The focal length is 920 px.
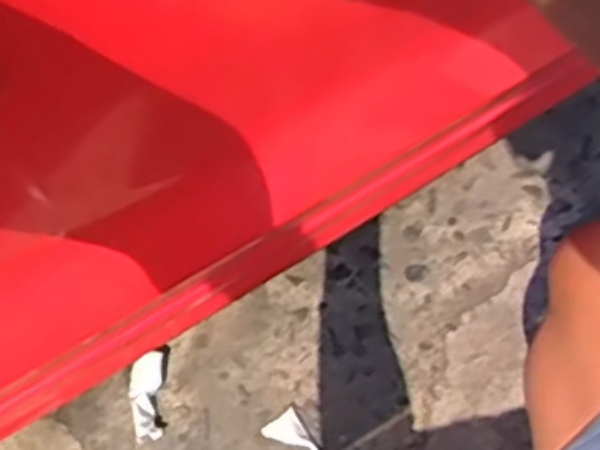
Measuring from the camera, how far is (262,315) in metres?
0.847

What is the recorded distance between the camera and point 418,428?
2.597 ft

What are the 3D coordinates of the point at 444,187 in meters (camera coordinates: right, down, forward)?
(0.146, -0.037, 0.941)

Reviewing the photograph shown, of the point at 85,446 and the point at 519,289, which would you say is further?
the point at 519,289

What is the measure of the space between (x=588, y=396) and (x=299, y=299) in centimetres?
36.0

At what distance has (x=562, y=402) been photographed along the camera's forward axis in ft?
1.870

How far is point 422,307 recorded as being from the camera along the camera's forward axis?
0.857m

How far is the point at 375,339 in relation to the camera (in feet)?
2.751

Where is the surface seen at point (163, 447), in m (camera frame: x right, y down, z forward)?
(-0.119, 0.193, 0.784)

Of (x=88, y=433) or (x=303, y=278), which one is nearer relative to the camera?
(x=88, y=433)

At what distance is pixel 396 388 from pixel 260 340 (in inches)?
5.13

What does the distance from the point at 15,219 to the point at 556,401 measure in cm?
49.0

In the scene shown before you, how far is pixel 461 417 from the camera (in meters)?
0.793

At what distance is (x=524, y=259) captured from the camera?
88.3 centimetres

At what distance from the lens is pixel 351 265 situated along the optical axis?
2.905 feet

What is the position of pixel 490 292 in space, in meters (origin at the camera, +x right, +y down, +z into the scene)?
(0.178, 0.064, 0.864)

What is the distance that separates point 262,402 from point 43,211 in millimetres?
263

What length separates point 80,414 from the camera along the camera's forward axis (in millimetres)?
788

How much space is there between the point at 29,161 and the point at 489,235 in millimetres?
439

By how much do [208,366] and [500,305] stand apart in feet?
0.902

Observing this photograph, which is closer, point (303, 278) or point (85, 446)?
point (85, 446)
